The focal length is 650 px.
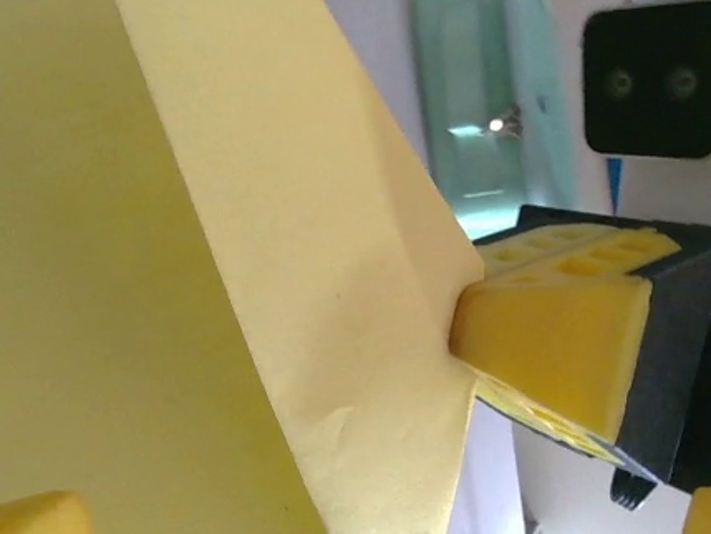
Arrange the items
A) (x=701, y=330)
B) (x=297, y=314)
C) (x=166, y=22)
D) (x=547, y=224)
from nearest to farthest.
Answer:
1. (x=166, y=22)
2. (x=297, y=314)
3. (x=701, y=330)
4. (x=547, y=224)

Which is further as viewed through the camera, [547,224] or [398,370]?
[547,224]

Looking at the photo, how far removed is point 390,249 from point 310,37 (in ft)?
0.13

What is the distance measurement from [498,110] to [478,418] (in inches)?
10.82

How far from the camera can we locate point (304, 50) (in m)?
0.10

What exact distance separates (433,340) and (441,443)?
0.082 feet

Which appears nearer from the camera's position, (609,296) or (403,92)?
(609,296)

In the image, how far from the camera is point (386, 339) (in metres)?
0.12

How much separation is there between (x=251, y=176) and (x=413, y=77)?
486 mm

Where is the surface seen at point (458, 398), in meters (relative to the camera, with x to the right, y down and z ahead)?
(0.022, 0.028, 0.138)

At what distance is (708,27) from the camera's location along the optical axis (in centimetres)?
16.2

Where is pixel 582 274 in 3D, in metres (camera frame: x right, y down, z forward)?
(0.049, 0.002, 0.140)

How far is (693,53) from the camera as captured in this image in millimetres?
167

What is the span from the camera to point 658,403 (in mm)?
141

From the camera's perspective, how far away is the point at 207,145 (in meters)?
0.09

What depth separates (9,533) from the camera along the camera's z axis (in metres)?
0.08

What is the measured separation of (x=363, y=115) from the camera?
4.15 inches
